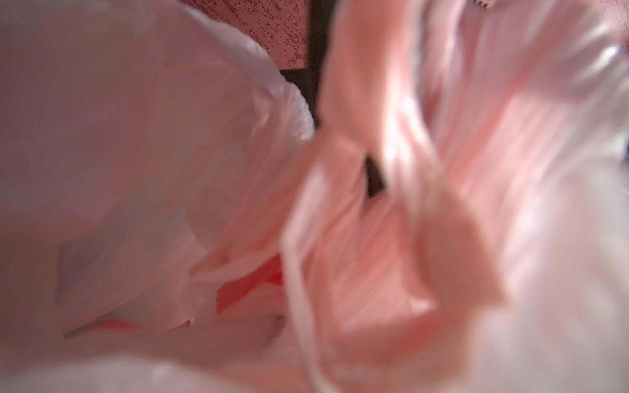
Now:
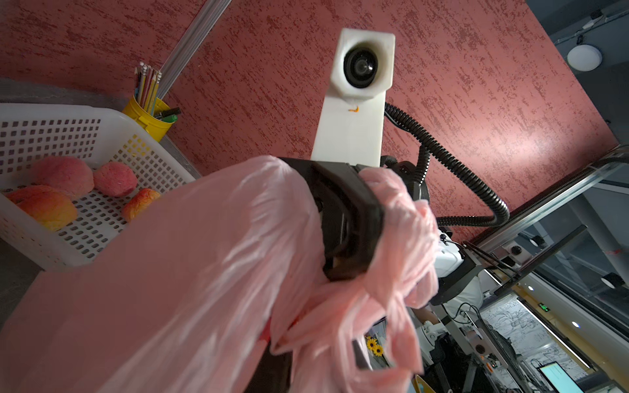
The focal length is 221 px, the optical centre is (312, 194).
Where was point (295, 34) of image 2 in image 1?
out of view
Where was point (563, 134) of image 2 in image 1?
out of view
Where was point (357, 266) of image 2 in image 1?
moved
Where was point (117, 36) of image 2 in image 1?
out of view
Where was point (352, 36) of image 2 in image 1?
moved
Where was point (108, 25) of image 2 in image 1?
out of view
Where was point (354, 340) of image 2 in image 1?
moved
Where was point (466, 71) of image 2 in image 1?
out of view
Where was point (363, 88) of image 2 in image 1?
moved
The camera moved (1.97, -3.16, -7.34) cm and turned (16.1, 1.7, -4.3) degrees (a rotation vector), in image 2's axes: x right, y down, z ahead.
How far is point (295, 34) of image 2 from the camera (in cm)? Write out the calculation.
In image 1: out of view, so can't triangulate
Depth by eye ≈ 63.6 cm
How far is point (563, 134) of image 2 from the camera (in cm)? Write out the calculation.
In image 1: out of view, so can't triangulate
Depth by eye ≈ 60.1 cm
